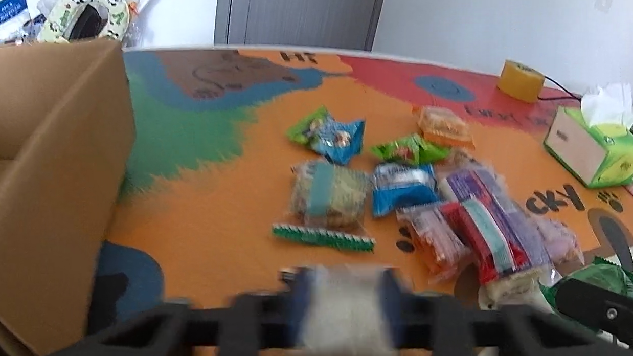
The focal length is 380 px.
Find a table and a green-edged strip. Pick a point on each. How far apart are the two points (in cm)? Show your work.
Table: pixel (208, 213), depth: about 24.2 cm
Green-edged strip: pixel (323, 239), depth: about 23.6 cm
Offset across the image: about 7.9 cm
Depth offset = 24.2 - 23.6 = 0.6 cm
Straight-line distance = sqrt(offset across the image^2 + depth offset^2) = sqrt(7.9^2 + 0.6^2) = 7.9 cm
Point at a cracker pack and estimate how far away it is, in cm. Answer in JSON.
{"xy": [328, 195], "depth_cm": 24.6}
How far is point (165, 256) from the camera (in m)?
0.20
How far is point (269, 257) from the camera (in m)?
0.22
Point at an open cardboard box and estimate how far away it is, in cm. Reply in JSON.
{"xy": [39, 161], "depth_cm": 10.9}
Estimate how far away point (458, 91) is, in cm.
54.7
